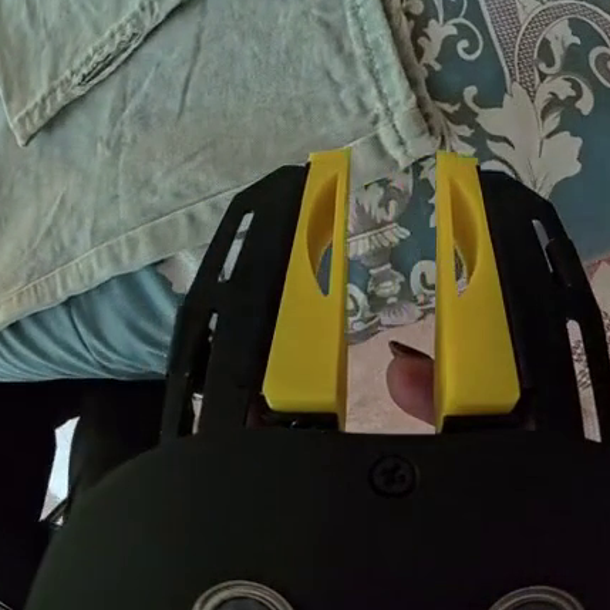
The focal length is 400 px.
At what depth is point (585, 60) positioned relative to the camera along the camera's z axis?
0.21 metres

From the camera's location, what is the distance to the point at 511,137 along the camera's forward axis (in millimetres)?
243

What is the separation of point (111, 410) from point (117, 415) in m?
0.01

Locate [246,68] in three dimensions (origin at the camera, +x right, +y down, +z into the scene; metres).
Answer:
(-0.054, -0.179, 0.276)

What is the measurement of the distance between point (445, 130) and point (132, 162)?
0.865ft

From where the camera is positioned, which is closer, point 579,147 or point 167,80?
point 579,147

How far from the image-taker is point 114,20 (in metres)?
0.29

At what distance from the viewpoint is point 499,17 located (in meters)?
0.22

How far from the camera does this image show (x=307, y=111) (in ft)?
0.90

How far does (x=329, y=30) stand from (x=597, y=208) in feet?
0.85

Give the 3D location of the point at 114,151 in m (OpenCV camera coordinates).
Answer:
(-0.176, -0.122, 0.324)

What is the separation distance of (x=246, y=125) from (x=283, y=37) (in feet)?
0.25

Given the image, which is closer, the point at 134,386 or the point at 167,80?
the point at 167,80

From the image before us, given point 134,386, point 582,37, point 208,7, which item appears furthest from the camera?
point 134,386

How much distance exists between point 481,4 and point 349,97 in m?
0.13

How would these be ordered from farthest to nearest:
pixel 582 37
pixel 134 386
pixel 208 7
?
pixel 134 386 > pixel 208 7 > pixel 582 37

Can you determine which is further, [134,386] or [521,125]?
[134,386]

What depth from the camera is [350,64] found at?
25.5 cm

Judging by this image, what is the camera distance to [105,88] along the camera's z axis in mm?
313

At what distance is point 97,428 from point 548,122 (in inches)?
20.32

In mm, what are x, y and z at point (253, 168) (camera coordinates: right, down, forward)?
(-42, -101, 294)

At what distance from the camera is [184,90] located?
0.962 ft

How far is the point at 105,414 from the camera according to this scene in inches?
16.52
